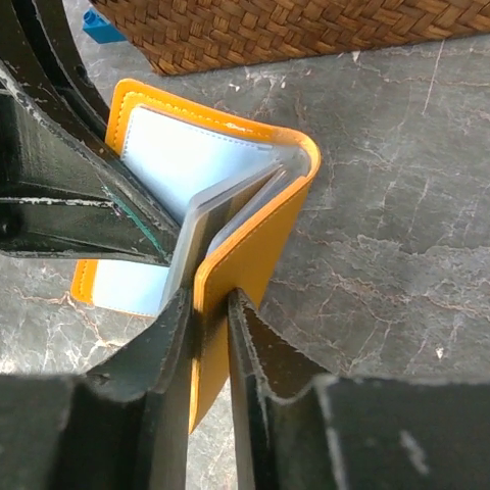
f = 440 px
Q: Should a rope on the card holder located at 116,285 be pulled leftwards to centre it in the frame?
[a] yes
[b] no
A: b
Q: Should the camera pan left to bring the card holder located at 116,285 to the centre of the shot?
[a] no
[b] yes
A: b
